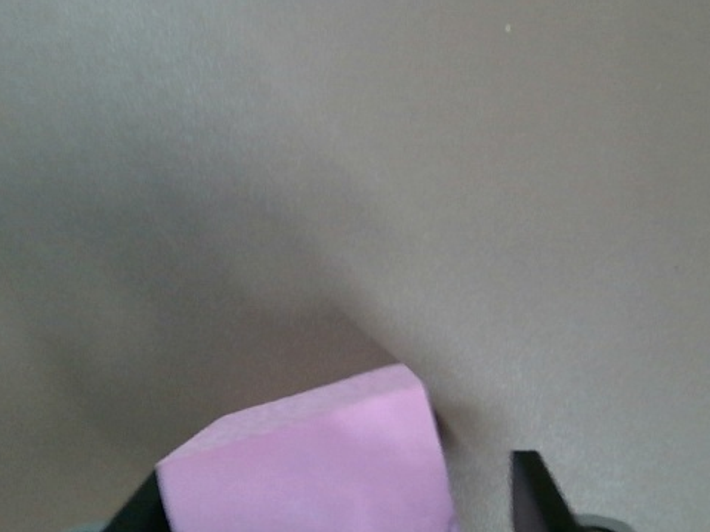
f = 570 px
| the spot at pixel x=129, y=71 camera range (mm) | 192 |
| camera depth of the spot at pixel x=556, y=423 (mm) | 181 |
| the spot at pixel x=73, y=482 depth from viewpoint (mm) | 179 |
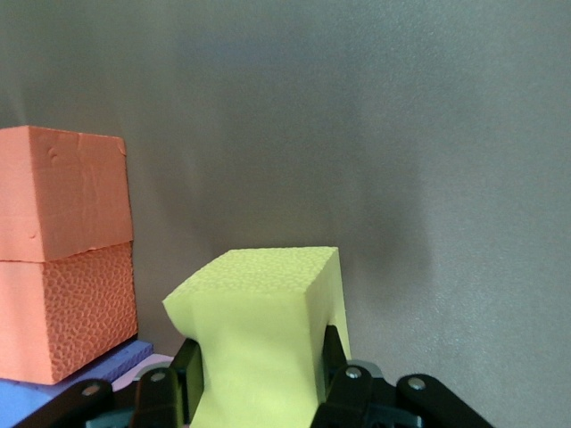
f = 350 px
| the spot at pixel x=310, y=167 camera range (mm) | 177 |
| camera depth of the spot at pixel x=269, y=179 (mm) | 183 |
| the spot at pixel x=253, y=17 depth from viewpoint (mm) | 178 |
